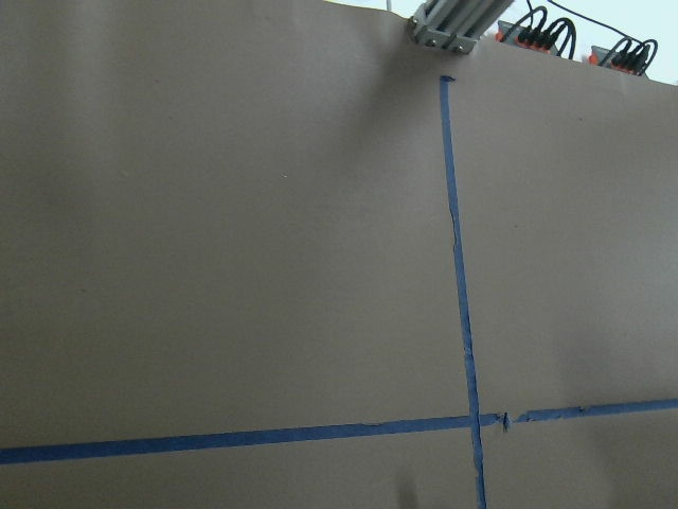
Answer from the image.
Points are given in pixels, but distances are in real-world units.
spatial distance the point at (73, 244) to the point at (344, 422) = 9.8 in
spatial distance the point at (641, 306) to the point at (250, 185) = 17.6 in
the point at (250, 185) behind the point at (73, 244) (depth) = 2.2 in
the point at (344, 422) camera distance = 15.8 in
